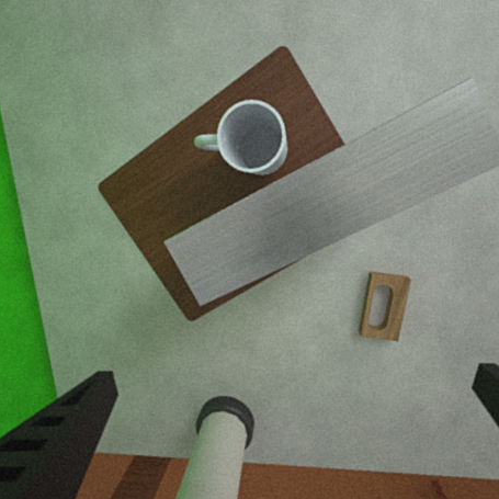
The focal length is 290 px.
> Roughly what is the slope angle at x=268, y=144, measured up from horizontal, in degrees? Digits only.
0
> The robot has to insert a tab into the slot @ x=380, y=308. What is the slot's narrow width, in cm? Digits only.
2.5
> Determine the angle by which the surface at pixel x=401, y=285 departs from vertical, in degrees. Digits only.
90
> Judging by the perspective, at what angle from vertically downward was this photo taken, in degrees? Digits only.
15
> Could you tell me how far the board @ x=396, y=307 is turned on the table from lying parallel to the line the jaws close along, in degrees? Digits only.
83
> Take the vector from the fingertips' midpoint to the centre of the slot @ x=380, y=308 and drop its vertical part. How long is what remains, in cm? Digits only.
16.1
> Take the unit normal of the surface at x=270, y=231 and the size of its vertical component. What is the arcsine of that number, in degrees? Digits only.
90
